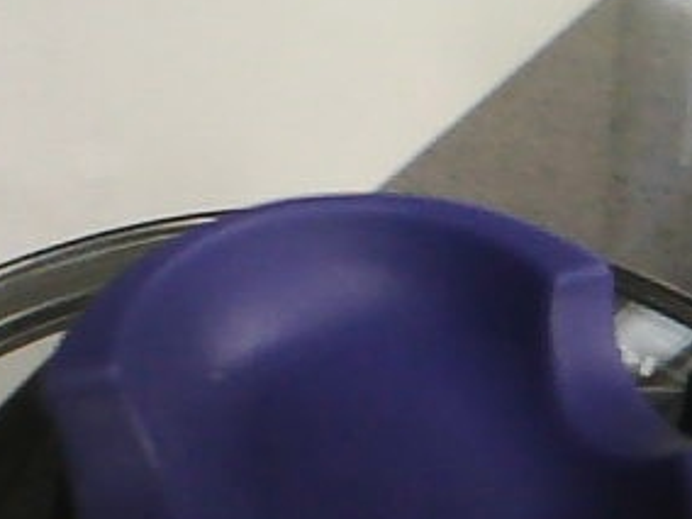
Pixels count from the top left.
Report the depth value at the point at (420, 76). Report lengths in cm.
60.4 cm
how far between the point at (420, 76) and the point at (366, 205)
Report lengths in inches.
19.6 in
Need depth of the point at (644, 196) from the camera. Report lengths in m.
0.586 m
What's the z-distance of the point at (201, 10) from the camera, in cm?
44.4 cm
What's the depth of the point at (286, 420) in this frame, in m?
0.105 m
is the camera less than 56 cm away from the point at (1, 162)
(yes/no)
Yes
